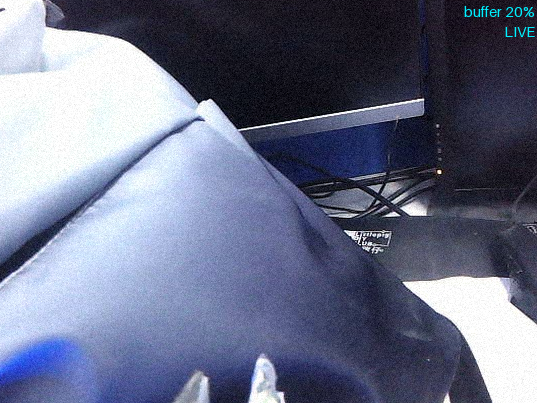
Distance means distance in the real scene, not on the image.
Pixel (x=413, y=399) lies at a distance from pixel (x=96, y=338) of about 13.7 cm.
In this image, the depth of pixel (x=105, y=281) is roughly 16.6 cm.
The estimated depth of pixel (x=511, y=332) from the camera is 35.0 cm.
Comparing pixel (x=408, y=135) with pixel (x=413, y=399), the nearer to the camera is pixel (x=413, y=399).
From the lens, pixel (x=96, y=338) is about 15.3 cm away.
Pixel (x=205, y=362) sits 15.9 cm from the camera.
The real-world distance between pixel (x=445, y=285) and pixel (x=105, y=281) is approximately 33.0 cm.
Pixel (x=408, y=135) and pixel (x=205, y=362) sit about 52.4 cm from each other.
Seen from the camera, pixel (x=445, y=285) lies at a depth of 41.2 cm.
